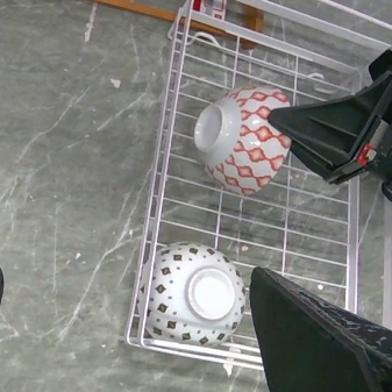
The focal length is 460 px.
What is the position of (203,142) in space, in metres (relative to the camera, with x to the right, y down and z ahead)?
(0.006, -0.054, 0.474)

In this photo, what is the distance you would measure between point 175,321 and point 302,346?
1.106ft

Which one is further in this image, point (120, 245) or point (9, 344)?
point (120, 245)

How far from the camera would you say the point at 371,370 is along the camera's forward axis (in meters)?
0.08

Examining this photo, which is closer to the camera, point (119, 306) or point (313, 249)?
point (119, 306)

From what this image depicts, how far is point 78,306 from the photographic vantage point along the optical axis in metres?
0.48

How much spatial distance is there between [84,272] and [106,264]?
1.06 inches

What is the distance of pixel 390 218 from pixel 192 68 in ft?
1.12

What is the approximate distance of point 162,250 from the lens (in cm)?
46.0

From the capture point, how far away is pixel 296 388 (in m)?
0.11

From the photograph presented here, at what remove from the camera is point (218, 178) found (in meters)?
0.48

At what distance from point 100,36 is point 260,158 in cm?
27.9

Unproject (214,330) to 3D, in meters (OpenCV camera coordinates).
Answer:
(0.017, 0.129, 0.437)

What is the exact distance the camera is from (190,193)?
0.56m

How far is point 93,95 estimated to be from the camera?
54.9 centimetres

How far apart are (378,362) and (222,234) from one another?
1.604 ft

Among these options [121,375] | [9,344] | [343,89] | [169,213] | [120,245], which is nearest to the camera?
[9,344]

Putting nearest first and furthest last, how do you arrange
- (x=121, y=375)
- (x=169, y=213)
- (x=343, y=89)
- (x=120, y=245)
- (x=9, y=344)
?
(x=9, y=344) < (x=121, y=375) < (x=120, y=245) < (x=169, y=213) < (x=343, y=89)

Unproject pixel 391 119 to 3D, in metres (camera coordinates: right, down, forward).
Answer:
(0.172, -0.068, 0.438)

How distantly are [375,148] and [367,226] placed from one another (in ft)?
0.83

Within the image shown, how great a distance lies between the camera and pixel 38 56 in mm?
536

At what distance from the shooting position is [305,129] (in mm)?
438
